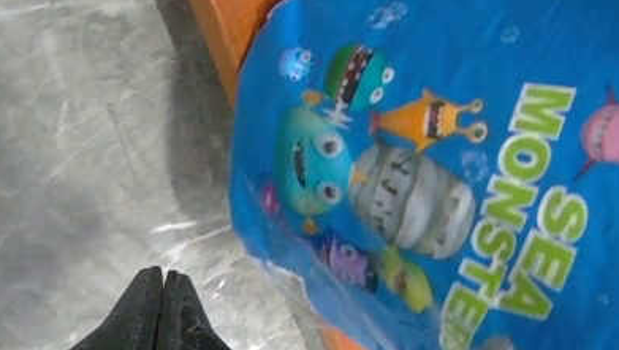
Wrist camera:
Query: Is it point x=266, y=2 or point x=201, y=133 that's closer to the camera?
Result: point x=266, y=2
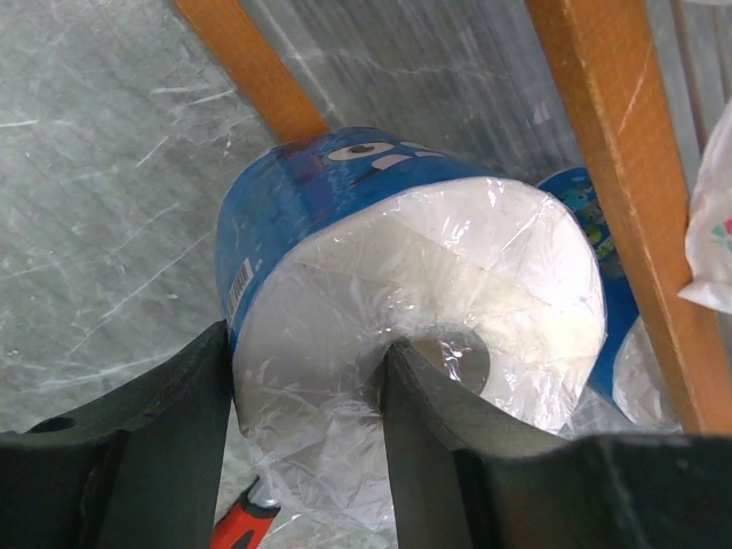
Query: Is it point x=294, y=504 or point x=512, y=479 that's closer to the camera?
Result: point x=512, y=479
